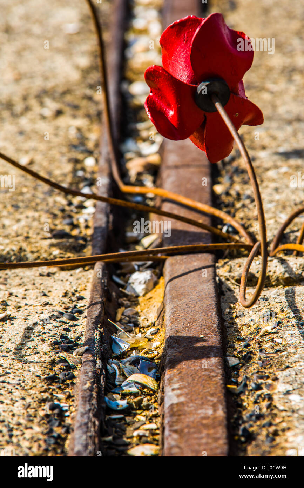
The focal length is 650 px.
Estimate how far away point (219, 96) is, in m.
0.504
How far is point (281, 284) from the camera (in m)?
0.610
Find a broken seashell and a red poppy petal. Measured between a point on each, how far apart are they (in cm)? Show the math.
Broken seashell: at (144, 381), depth ≈ 53.1 cm
Red poppy petal: at (219, 52), depth ≈ 49.8 cm
Gap in the image plane ≈ 26.3 cm
Depth gap = 53.1 - 49.8 = 3.3 cm
Straight-line distance = √(gap in the image plane² + depth gap²) = √(26.3² + 3.3²) = 26.5 cm
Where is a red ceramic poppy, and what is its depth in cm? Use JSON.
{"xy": [186, 75], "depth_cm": 50.9}
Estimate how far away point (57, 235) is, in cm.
70.7
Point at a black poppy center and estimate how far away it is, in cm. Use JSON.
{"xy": [210, 91], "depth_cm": 50.1}
